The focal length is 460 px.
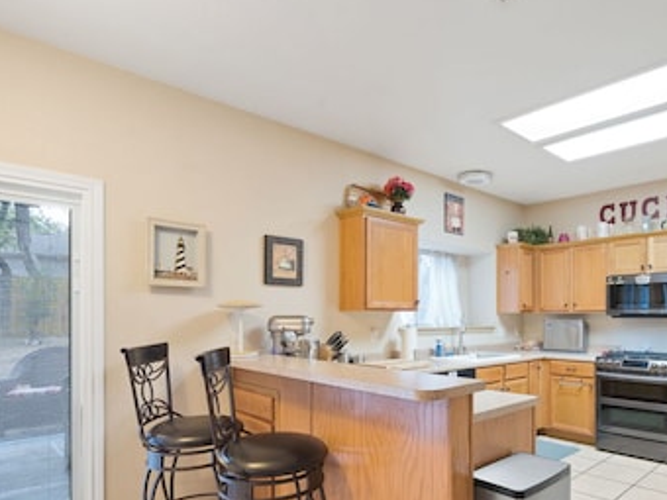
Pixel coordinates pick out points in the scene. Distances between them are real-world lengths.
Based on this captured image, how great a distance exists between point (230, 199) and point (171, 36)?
40.1 inches

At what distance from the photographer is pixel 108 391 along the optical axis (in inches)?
114

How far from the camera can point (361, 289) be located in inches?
146

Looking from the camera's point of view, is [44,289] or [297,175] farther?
[297,175]

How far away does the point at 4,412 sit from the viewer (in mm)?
2775

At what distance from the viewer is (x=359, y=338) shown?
13.1 ft

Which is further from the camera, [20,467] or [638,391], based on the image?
[638,391]

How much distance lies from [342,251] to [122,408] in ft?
6.19

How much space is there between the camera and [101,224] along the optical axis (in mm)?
3000

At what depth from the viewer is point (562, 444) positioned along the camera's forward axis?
4.14 meters

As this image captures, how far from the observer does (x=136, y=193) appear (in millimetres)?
3154

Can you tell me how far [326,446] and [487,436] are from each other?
80cm

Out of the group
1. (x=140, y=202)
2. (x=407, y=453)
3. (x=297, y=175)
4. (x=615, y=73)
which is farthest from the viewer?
(x=297, y=175)

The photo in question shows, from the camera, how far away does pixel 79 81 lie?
3.09m

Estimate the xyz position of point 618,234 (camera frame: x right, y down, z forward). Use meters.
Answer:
(3.11, -0.18, 4.55)

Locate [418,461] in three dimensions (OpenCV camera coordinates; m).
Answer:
(0.35, 0.85, 1.73)

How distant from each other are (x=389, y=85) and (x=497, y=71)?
2.21ft

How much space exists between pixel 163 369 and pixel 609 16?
312 centimetres

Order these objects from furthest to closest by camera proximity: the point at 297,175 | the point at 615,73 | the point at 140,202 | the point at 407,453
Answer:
1. the point at 297,175
2. the point at 140,202
3. the point at 615,73
4. the point at 407,453

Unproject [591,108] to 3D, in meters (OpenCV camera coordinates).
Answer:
(1.82, -0.98, 3.06)

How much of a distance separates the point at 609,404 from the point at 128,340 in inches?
158

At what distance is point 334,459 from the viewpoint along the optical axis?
2207 millimetres

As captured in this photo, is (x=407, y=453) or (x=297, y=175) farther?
(x=297, y=175)
